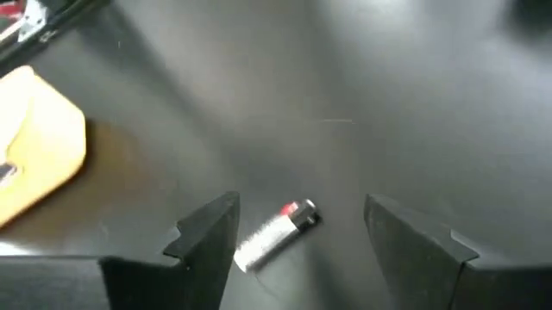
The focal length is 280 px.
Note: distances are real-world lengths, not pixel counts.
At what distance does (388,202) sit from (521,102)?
11.4cm

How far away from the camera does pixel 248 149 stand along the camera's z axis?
197 mm

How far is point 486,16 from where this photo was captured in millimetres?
177

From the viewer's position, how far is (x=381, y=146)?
161 mm

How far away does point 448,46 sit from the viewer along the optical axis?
0.177 meters

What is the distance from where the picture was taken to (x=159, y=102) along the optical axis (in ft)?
0.869

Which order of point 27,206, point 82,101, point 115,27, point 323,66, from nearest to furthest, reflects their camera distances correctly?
1. point 323,66
2. point 27,206
3. point 82,101
4. point 115,27

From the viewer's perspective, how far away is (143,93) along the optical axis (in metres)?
0.284

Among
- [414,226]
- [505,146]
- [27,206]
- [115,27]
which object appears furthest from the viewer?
[115,27]

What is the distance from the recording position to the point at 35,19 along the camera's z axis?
45.9 cm

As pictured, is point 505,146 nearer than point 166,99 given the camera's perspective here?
Yes

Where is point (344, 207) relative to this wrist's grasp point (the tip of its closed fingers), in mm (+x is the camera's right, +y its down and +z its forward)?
(26, 7, 44)

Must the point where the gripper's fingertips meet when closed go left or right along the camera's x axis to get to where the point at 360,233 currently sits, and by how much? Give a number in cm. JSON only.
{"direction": "right", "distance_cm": 3.2}

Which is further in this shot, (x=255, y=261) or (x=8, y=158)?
(x=8, y=158)

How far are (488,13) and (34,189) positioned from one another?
1.271ft

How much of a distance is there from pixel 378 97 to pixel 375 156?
0.042 metres

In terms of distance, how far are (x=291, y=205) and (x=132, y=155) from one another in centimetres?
16.4

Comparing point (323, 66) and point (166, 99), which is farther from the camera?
point (166, 99)

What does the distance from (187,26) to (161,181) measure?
0.199 m

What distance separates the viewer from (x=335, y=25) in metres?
0.225

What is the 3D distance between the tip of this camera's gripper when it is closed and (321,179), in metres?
0.059

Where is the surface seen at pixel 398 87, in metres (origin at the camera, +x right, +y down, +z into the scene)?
(0.076, -0.046, 0.176)

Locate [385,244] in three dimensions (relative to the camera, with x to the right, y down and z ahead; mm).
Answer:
(34, 27, 90)

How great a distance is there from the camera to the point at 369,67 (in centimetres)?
19.2

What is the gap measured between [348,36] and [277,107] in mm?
79

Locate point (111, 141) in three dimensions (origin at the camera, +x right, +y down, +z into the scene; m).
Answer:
(-0.158, -0.017, 0.263)

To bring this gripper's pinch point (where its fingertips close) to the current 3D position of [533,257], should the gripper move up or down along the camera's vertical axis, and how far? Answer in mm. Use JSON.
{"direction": "down", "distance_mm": 21}
